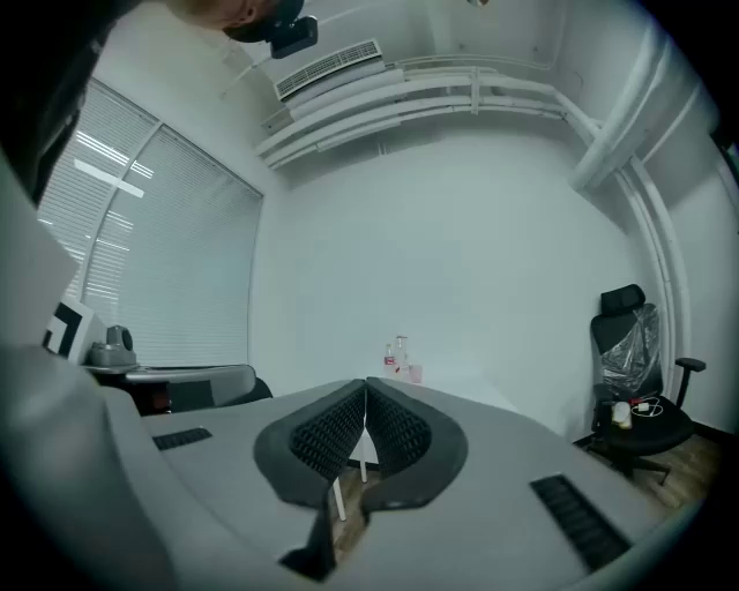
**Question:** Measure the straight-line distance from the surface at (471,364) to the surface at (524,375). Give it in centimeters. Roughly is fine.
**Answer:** 34cm

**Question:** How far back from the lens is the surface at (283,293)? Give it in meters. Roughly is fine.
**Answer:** 1.44m

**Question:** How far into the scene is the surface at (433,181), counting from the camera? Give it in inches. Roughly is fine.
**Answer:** 50in

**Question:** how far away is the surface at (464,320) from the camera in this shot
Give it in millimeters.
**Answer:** 951mm

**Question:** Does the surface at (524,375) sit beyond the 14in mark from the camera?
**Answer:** yes

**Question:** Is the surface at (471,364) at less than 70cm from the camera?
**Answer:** no

